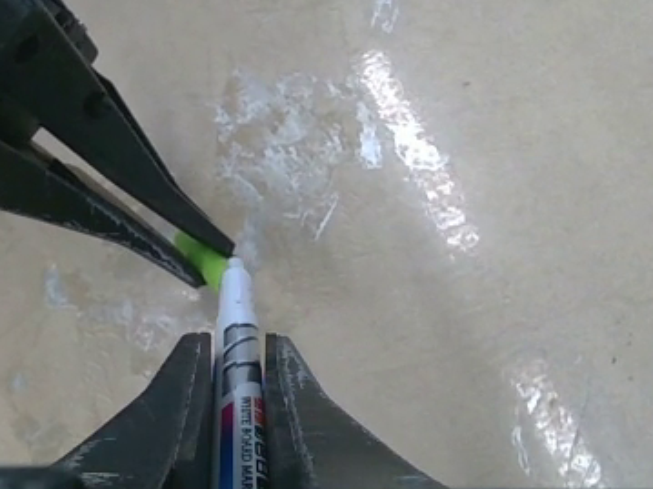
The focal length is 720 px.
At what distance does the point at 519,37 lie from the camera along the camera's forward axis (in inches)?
12.92

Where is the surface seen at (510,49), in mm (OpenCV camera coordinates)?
(80, -86, 328)

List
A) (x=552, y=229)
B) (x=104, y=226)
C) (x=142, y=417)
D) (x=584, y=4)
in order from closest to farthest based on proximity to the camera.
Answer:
(x=142, y=417) < (x=104, y=226) < (x=552, y=229) < (x=584, y=4)

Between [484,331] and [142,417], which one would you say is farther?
[484,331]

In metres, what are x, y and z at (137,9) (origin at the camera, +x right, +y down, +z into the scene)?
(-0.103, -0.127, 0.382)

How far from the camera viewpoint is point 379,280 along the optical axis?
1.015ft

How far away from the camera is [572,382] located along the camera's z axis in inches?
11.09

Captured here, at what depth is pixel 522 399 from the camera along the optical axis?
28.4cm

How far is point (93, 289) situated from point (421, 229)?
0.158 m

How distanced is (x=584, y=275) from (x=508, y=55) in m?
0.104

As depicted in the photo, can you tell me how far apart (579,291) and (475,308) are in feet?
0.130

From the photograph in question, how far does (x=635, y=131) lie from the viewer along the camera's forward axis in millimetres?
305

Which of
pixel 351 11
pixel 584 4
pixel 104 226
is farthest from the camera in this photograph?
pixel 351 11

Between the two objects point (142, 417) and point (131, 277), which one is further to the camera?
point (131, 277)

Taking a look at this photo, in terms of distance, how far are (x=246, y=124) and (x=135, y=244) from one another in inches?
5.44

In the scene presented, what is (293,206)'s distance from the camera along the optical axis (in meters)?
0.328

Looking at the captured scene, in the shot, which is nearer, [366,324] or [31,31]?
[31,31]

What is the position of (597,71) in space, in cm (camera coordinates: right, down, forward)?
(11.3, -7.3, 31.6)

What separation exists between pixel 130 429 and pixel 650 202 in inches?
10.20

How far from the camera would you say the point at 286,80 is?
0.348 meters

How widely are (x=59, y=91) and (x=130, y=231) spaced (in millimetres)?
54

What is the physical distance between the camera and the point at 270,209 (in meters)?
0.330

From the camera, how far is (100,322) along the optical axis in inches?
13.08
